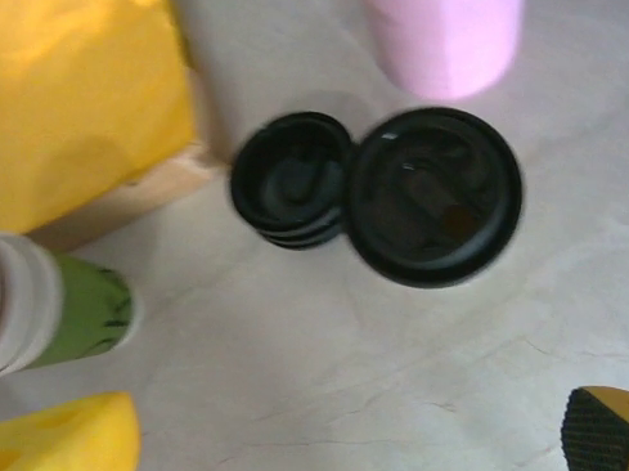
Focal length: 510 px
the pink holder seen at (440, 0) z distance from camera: 0.243 meters.
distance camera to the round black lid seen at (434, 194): 0.229 meters.
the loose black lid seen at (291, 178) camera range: 0.348 meters.
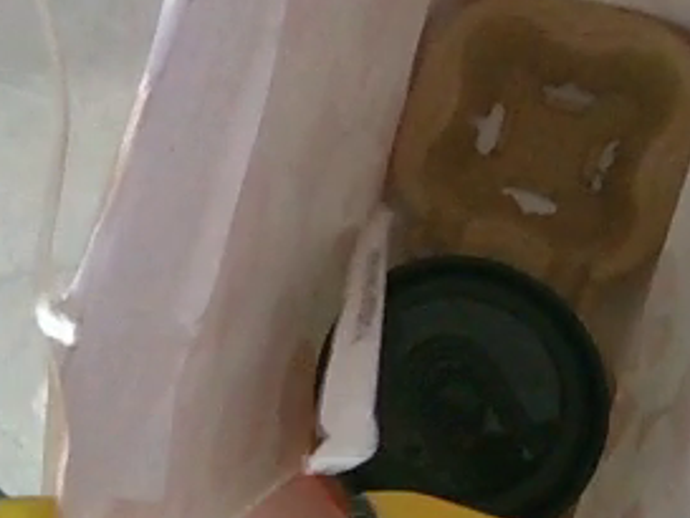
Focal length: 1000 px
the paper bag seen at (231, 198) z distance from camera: 0.235 meters.
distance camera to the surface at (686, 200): 0.366 meters.
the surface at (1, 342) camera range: 0.480 meters.
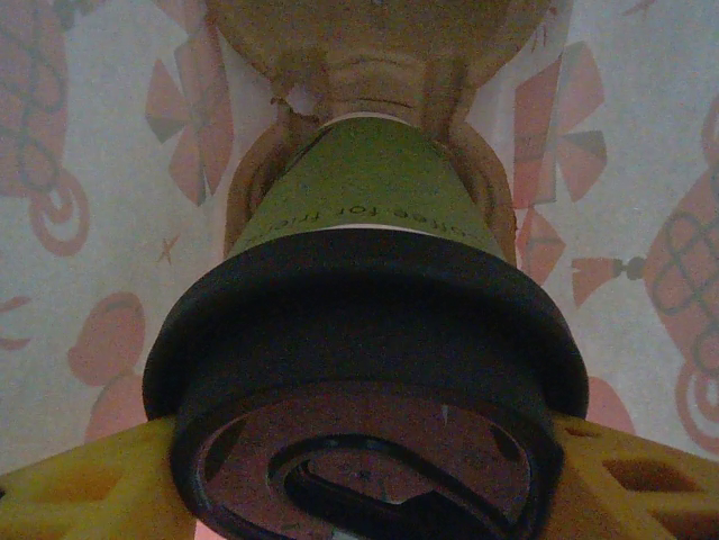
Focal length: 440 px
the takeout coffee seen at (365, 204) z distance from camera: 0.088 meters.
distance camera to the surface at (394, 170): 0.105 meters.
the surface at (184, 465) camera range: 0.074 meters.
